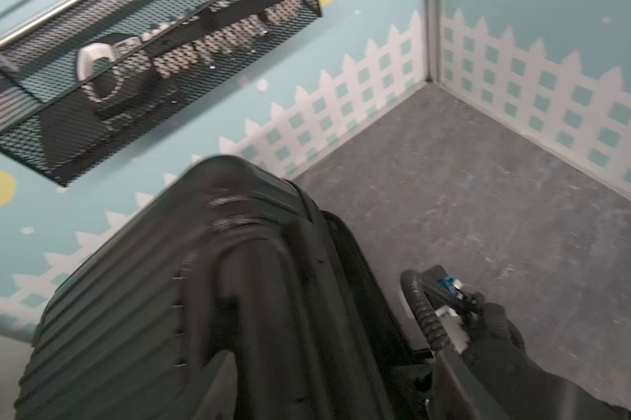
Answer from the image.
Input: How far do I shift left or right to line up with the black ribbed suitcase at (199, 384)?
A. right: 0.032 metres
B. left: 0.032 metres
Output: B. left: 0.032 metres
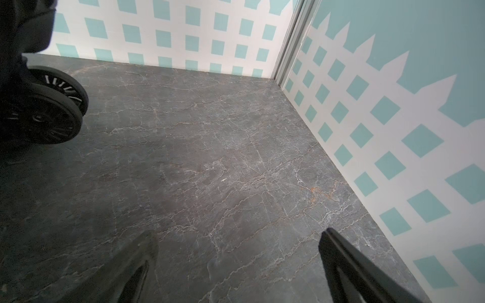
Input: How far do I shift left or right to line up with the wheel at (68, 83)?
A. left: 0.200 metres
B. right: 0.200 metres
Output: A. left: 0.200 metres
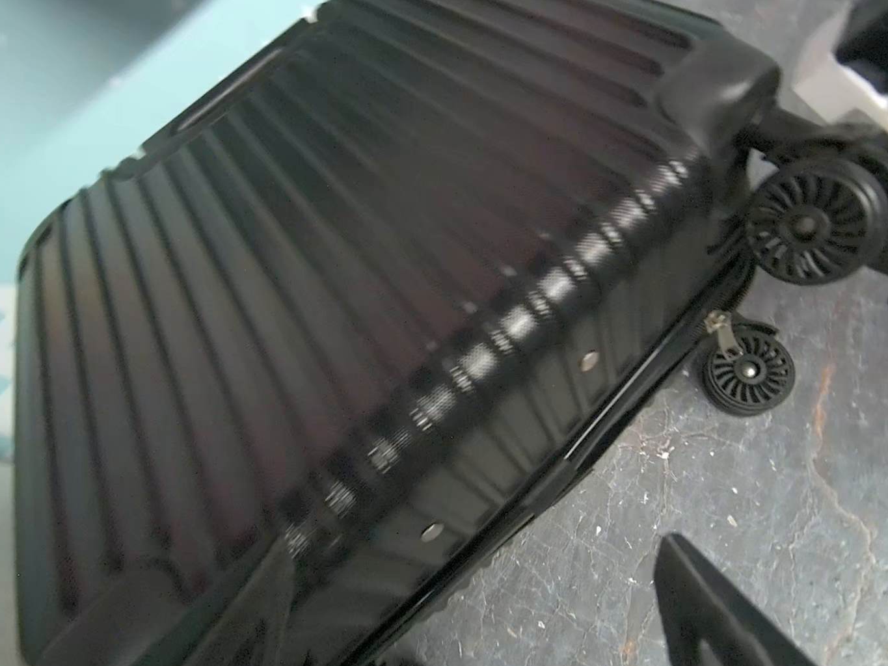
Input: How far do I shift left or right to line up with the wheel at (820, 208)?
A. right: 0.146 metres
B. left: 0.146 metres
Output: A. right: 0.146 metres
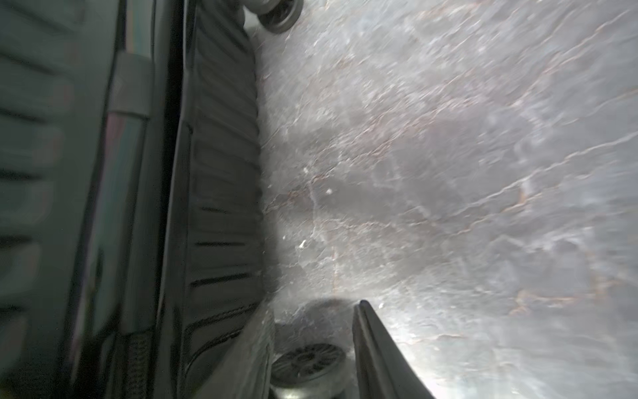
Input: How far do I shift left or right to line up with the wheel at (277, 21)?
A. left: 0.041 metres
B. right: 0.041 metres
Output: A. left: 0.041 metres
